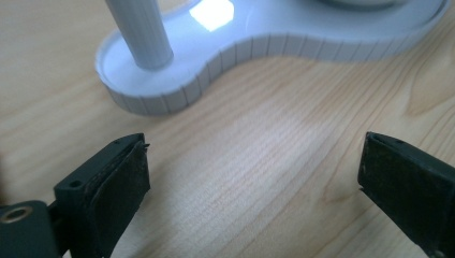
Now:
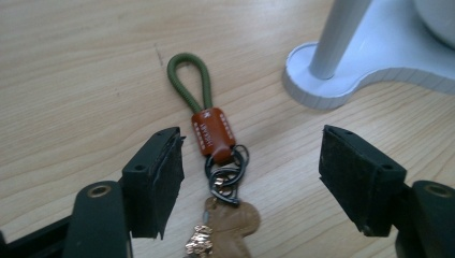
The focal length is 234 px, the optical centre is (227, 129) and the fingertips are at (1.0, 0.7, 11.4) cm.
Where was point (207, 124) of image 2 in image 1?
out of view
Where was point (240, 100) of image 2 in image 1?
[35, 124]
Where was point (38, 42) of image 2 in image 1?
out of view
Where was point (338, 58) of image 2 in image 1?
[158, 33]
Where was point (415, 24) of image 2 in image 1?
out of view
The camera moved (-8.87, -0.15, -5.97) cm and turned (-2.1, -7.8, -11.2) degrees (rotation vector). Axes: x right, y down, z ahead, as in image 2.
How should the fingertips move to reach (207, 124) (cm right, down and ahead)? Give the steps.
Same point in image 1: out of view, so can't triangulate
Depth ≈ 16.4 cm
Right of the camera = (x − centre x) × depth / focal length = (207 − 227) × 16.4 / 234 = -1.4 cm
Down from the camera = (y − centre y) × depth / focal length = (124 − 129) × 16.4 / 234 = -0.4 cm
Offset = (right, down, depth) − fingertips = (-1.4, -0.4, 16.4) − (1.0, 0.7, 11.4) = (-2.4, -1.1, 5.0) cm
Between the fingers? no
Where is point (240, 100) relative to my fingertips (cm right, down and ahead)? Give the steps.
Same point in image 1: (35, 124)
Lens distortion: small
Without the rotation = (35, 124) rotated by (2.1, 7.8, 11.2) degrees = (87, 85)
Disparity in x = 87 − 240 = -153 px
Pixels from centre = 87 − 227 = -140 px
Depth = (focal length × move right − pixels from centre × move ahead) / disparity = (234 × (-8.87) − (-140) × (-5.97)) / (-153) = (-2075.58 − 835.8) / (-153) = -2911.38 / (-153) = 19.0 cm
Right of the camera = (x − centre x) × depth / focal length = (240 − 227) × 19.0 / 234 = 1.1 cm
Down from the camera = (y − centre y) × depth / focal length = (100 − 129) × 19.0 / 234 = -2.4 cm
Offset = (right, down, depth) − fingertips = (1.1, -2.4, 19.0) − (1.0, 0.7, 11.4) = (0.1, -3.1, 7.6) cm
Between the fingers? no
